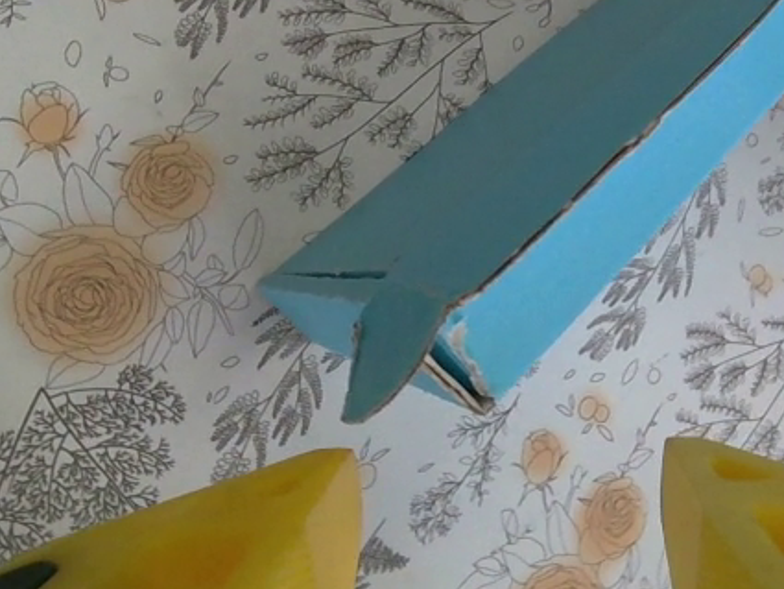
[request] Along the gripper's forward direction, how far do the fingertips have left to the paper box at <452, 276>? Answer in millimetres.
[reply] ~33 millimetres
